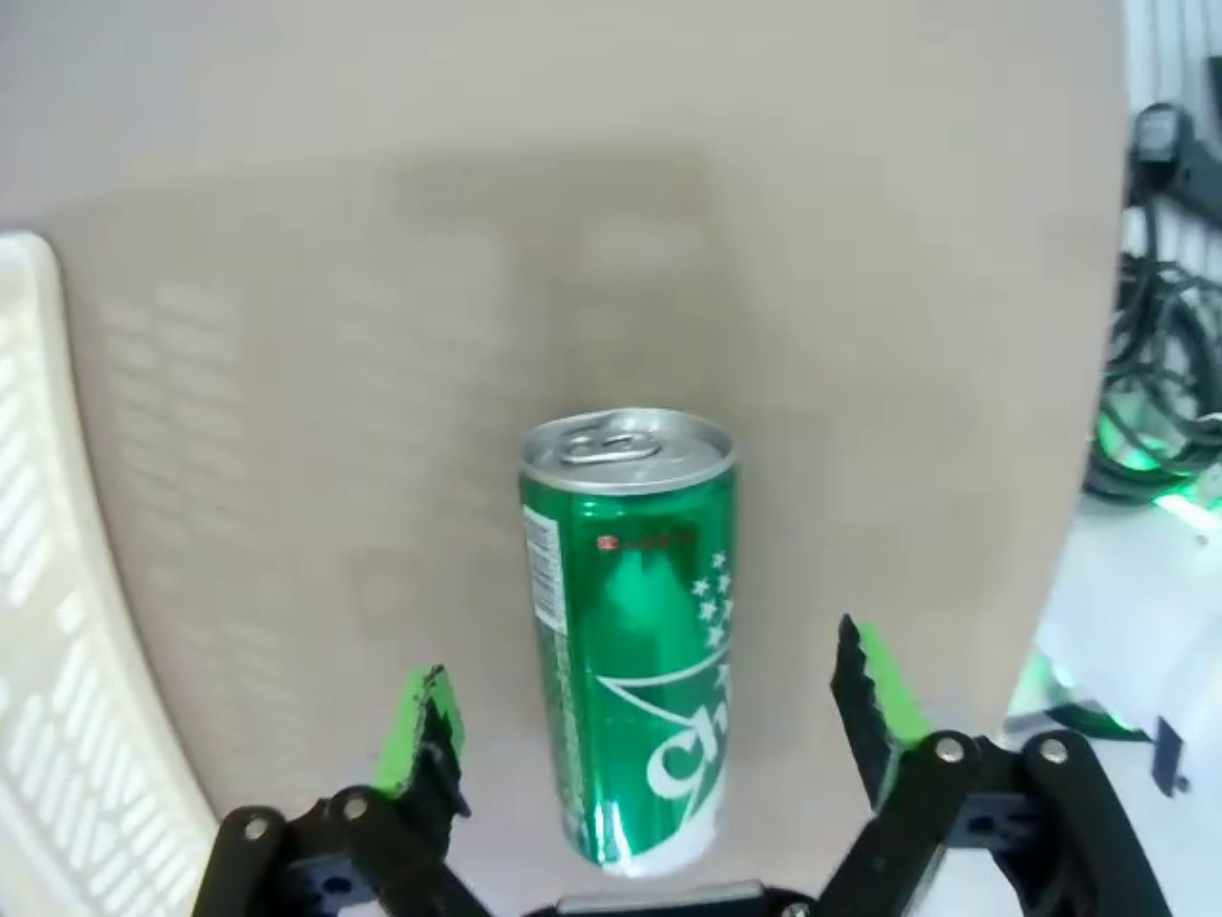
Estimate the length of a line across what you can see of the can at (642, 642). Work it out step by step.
True size ≈ 4.6 cm
Endpoints: (539, 642), (728, 642)
Size in the image = 728 - 539 = 189 px
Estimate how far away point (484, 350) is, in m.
0.18
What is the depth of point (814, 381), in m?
0.19
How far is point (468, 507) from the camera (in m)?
0.19
